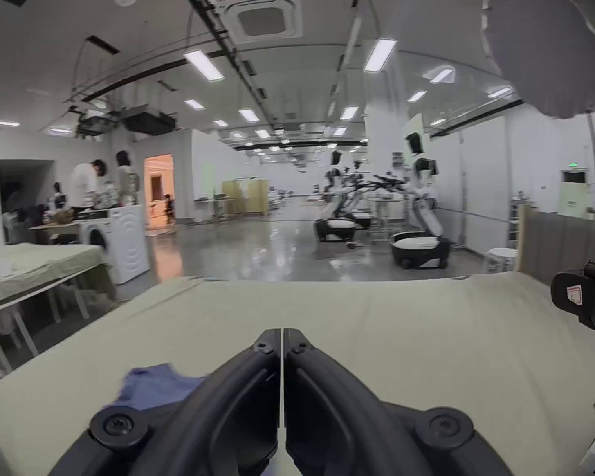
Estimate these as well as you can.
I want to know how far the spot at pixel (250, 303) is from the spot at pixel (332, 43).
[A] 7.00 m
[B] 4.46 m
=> [A]
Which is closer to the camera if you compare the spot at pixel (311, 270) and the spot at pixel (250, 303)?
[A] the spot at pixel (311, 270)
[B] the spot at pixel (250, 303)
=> [B]
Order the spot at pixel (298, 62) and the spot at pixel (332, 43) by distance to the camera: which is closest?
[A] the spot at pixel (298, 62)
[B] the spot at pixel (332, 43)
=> [B]
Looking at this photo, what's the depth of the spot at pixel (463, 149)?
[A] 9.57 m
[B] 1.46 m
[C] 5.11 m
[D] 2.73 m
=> [D]
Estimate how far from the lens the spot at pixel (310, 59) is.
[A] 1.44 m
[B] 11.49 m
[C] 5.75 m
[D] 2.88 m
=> [C]
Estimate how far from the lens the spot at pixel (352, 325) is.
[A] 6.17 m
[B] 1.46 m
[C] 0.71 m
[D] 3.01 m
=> [C]
